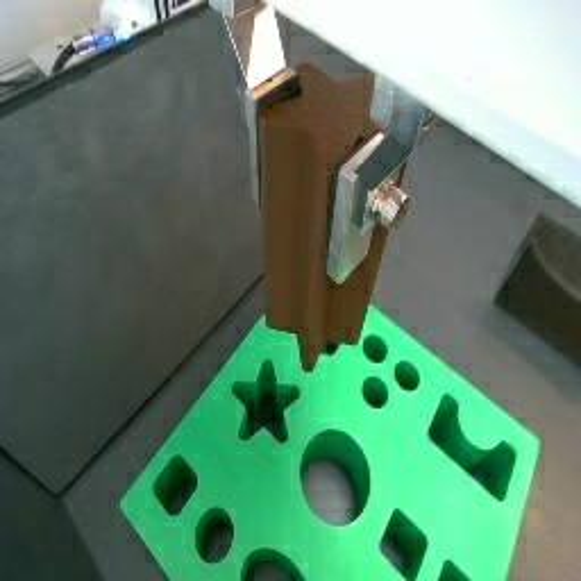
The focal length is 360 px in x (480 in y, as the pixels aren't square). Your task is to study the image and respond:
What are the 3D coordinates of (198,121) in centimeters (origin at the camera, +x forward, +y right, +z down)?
(35.8, -8.6, -13.0)

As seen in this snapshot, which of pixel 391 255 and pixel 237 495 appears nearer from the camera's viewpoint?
pixel 237 495

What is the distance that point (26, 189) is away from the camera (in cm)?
27.7

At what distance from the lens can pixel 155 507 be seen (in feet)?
0.823

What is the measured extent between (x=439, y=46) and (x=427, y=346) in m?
0.335

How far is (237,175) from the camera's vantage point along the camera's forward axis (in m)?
0.384

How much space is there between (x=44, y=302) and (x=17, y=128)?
0.340 ft

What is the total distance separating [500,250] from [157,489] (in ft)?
1.421

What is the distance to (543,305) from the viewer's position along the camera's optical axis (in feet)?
1.201

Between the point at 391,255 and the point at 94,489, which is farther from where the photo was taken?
the point at 391,255

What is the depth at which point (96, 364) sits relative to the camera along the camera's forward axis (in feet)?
1.010

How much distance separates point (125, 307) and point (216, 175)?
135 mm

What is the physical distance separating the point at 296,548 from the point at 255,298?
20.6 cm

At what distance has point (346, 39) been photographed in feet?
0.279

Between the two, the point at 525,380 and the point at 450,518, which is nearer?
the point at 450,518

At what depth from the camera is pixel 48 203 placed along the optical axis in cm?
28.6

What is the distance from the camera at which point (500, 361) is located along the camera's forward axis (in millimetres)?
370

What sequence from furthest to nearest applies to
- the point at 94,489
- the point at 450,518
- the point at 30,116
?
the point at 94,489
the point at 30,116
the point at 450,518

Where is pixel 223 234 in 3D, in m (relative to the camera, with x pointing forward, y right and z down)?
(0.376, -0.063, -0.046)

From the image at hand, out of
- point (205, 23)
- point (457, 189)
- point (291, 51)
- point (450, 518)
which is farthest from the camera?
point (457, 189)

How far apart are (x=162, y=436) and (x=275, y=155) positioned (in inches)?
10.26

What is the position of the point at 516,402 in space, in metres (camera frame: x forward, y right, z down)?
(0.348, 0.230, 0.082)

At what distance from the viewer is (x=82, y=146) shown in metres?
0.299
